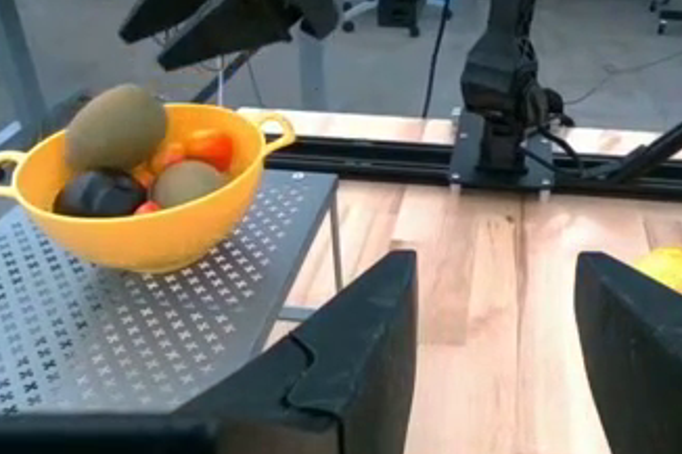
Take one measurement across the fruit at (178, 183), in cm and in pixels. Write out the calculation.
Real size ≈ 4.2 cm
Edges: (150, 195), (214, 169)
Apparent size = sqrt((214 - 150)^2 + (195 - 169)^2) = 69 px
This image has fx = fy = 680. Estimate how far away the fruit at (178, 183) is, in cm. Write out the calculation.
Depth = focal length * real size / apparent size = 680 * 4.2 / 69 = 41.4 cm
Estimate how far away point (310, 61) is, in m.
2.54
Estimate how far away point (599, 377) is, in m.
0.10
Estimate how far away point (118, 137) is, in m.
0.44
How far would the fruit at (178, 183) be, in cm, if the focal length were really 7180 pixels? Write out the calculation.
Depth = focal length * real size / apparent size = 7180 * 4.2 / 69 = 437.0 cm
